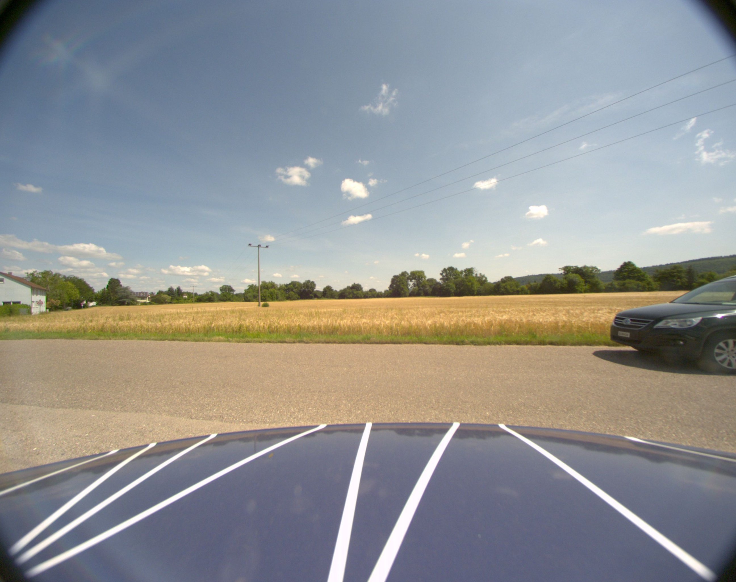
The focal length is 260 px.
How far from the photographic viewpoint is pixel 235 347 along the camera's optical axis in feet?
28.5

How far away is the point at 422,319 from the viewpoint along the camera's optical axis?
11169 mm

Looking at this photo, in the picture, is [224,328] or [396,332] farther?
[224,328]

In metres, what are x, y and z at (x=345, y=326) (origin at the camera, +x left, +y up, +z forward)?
(0.90, -1.23, 9.71)

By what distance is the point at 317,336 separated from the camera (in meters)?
9.70

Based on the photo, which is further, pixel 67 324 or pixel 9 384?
pixel 67 324

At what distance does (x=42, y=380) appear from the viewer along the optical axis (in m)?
5.39

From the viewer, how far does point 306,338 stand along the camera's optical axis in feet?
29.3

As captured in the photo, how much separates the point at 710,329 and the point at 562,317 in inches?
227

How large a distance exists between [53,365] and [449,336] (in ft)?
36.2

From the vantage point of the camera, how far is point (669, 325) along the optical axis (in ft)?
16.5

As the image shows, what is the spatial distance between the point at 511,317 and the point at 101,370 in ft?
41.1

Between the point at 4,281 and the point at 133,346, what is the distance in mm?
102292

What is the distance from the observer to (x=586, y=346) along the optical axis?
21.7 feet

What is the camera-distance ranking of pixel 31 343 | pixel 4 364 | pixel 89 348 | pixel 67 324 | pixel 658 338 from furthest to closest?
1. pixel 67 324
2. pixel 31 343
3. pixel 89 348
4. pixel 4 364
5. pixel 658 338

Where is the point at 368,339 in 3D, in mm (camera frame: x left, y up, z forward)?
(42, -1419, 8096)

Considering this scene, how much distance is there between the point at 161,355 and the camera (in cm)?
732

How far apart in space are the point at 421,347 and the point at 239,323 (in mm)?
8011

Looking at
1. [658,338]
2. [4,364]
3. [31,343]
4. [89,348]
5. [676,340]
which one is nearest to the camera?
[676,340]

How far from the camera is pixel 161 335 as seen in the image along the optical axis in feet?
38.1

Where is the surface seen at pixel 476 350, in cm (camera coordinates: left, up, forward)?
(-290, -152, 701)

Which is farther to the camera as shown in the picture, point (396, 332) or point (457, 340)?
point (396, 332)

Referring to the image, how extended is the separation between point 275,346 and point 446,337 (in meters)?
5.69
